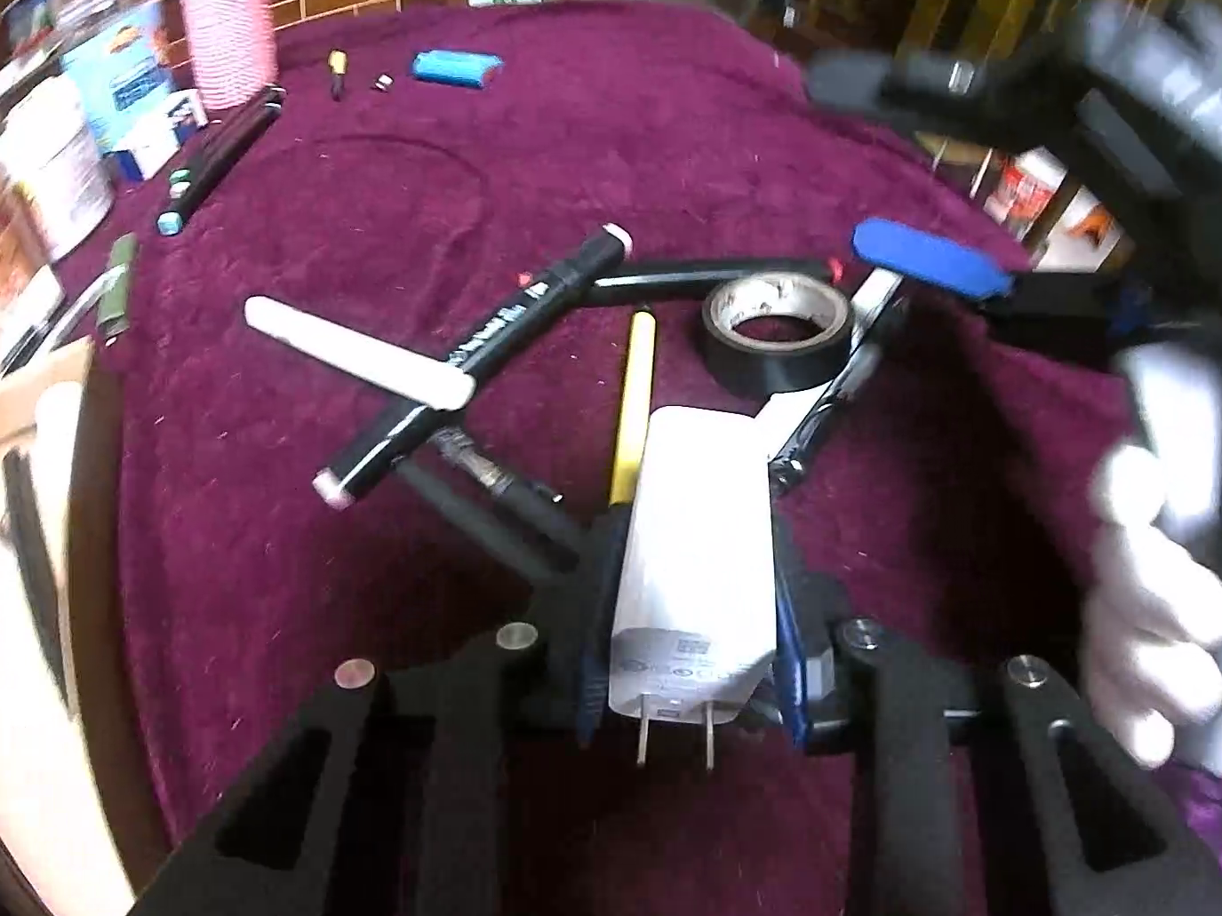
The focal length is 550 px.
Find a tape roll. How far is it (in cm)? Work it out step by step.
Location: (754, 369)
Opposite edges: (702, 349), (853, 316)
Size in the image = sqrt((853 - 702)**2 + (349 - 316)**2) = 155 px
True size ~ 5.9 cm
Distance = focal length * true size / size in the image = 550 * 5.9 / 155 = 20.9 cm
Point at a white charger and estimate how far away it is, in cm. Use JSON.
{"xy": [695, 613], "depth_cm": 8.3}
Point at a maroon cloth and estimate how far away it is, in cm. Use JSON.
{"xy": [394, 212], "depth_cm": 24.0}
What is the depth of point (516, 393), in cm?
19.0
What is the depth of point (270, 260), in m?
0.205
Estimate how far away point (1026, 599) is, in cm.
17.2
